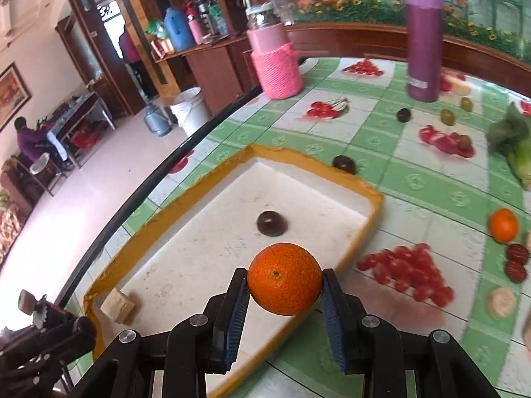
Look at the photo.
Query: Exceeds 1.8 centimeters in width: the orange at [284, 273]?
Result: Yep
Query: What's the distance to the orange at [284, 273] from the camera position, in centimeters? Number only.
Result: 10.3
